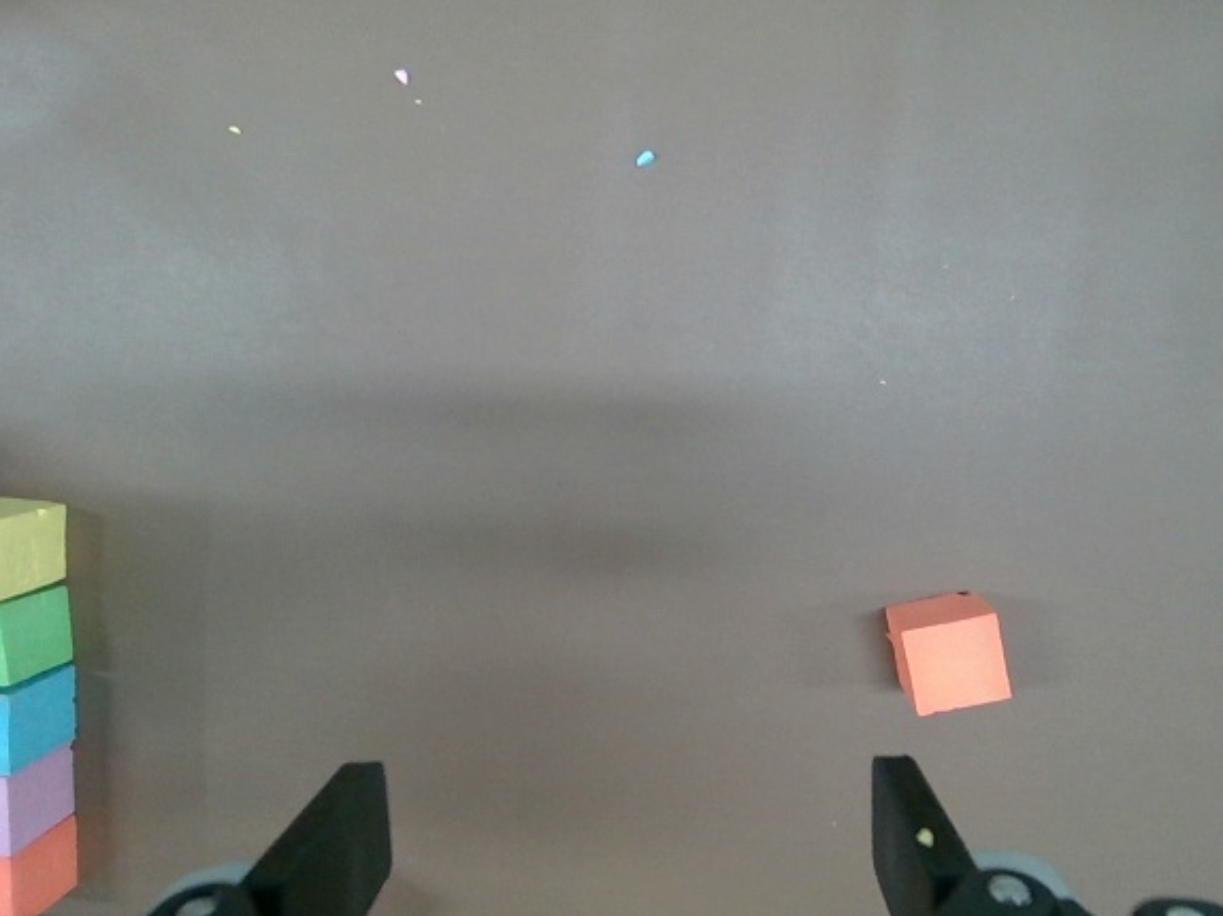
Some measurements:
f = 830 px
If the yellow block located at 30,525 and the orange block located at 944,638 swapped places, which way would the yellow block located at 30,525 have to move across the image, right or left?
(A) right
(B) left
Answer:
(A)
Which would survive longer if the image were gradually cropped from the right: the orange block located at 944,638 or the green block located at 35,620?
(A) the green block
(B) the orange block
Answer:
(A)
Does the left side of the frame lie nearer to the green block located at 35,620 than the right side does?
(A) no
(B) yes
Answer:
(B)
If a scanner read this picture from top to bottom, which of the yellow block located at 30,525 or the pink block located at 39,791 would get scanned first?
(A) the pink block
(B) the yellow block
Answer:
(B)
